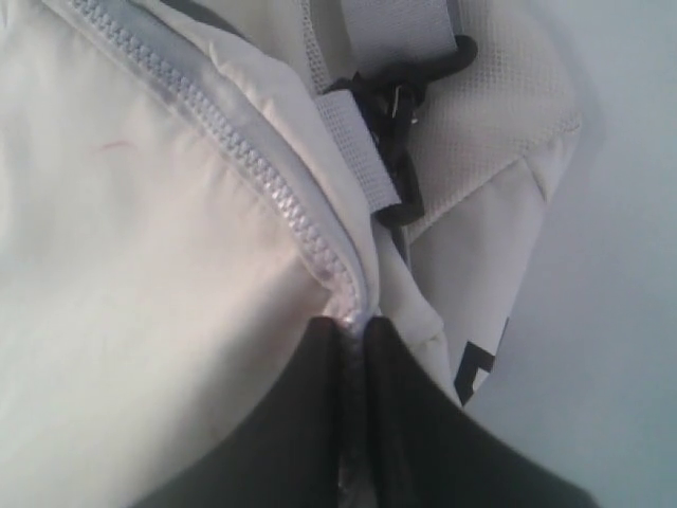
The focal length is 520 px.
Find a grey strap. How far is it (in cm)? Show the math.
Position in the image: (391, 32)
Endpoints: (350, 38), (454, 38)
Size in pixels = 454 - 350 = 104 px
Real size ≈ 3.4 cm
Distance from the camera = focal length * real size / size in pixels = 520 * 3.4 / 104 = 17.0 cm
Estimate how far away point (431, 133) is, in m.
0.18
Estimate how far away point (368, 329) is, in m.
0.11
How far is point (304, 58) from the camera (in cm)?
17.9
